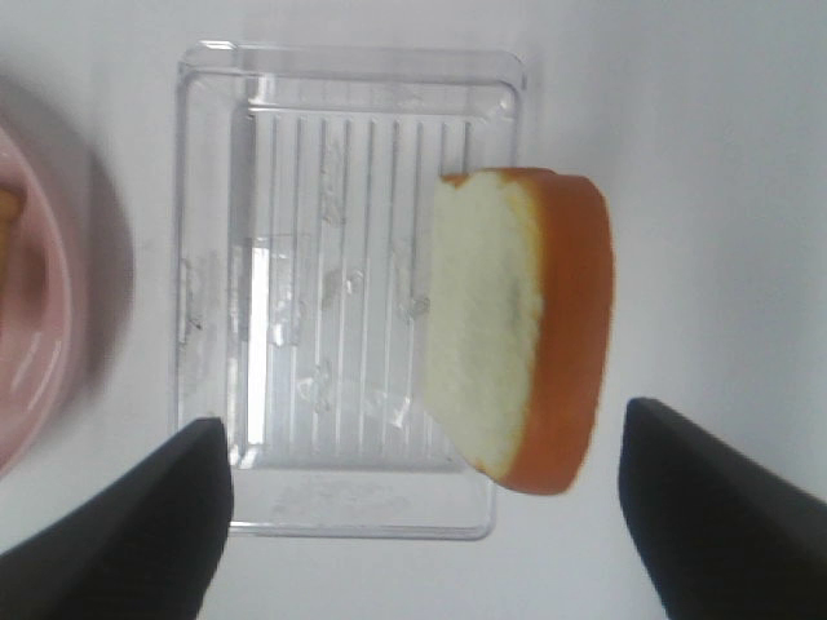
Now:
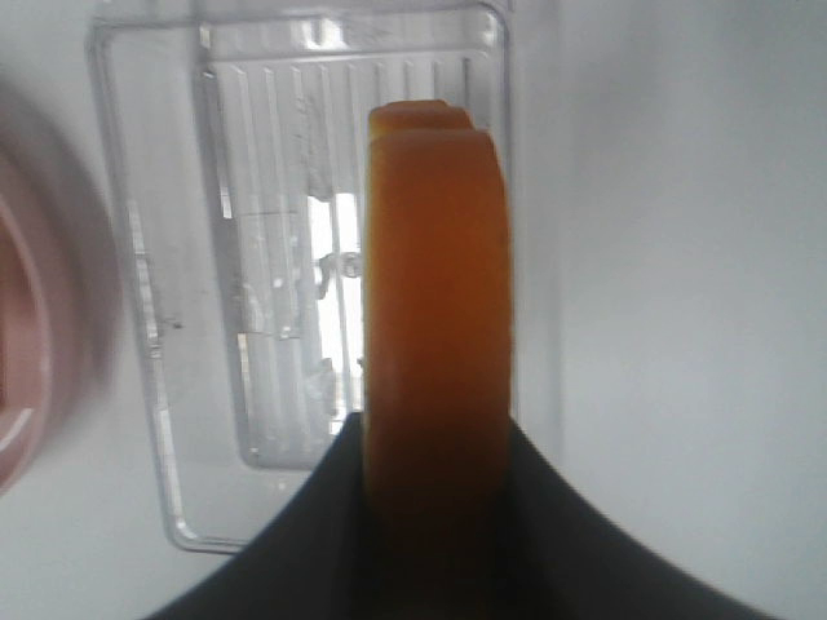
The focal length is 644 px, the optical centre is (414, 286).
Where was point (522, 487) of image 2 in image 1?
on the gripper
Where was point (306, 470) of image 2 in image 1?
[291, 467]
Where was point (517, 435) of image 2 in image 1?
on the gripper
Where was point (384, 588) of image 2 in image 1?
moved
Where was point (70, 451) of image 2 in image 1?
[56, 446]
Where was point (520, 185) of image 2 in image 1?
hidden
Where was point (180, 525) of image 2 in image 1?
hidden
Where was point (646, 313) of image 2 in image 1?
hidden
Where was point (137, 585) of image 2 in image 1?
hidden
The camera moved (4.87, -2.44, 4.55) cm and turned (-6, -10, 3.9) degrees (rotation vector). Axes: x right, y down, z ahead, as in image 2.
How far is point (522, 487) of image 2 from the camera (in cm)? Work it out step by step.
Match in image 1: it moves with the camera, so can't triangulate
Estimated depth ≈ 8.7 cm
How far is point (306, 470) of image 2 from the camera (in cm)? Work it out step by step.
Match in image 1: (291, 467)
Lens distortion: small
Corrected for the turn = (291, 467) rotated by (6, 10, -3.9) degrees = (416, 398)
Disparity in x = 416 − 306 = 110 px
Pixels from centre = 416 − 414 = 2 px
Depth = (focal length × move right − pixels from centre × move ahead) / disparity = (644 × 4.87 − 2 × 4.55) / 110 = (3136.28 − 9.1) / 110 = 3127.18 / 110 = 28.4 cm
